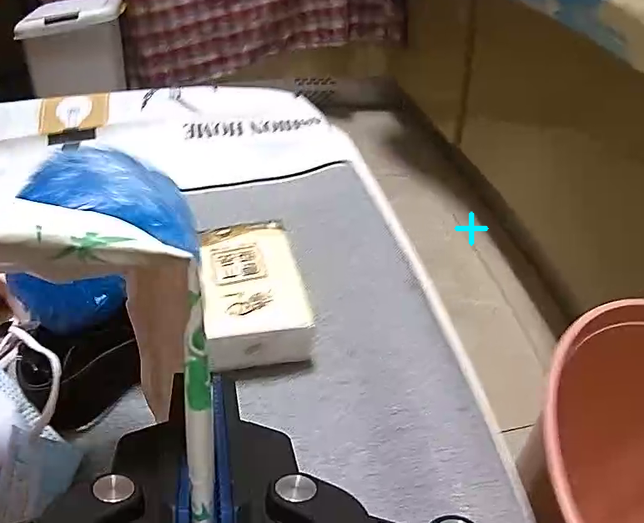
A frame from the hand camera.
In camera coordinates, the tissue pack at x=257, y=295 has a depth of 21.2 cm.
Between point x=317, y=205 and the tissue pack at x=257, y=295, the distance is 10.8 cm.
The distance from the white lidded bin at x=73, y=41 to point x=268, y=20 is 43.8 cm.
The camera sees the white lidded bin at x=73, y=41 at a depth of 77.4 cm.
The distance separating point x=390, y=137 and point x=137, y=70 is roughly 58.7 cm.
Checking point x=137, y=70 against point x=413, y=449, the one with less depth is point x=413, y=449.
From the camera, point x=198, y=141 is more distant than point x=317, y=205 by 6.0 cm.
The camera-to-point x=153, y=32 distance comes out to 98.4 cm.
